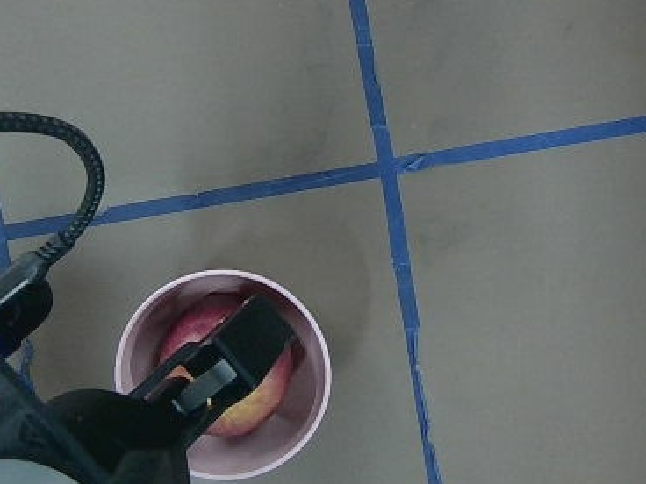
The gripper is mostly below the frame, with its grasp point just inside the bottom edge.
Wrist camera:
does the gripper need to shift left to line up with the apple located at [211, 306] yes
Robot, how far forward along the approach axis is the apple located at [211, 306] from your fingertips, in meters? around 0.313 m
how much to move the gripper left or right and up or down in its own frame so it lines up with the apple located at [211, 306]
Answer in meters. 0.098 m left; 0.053 m down
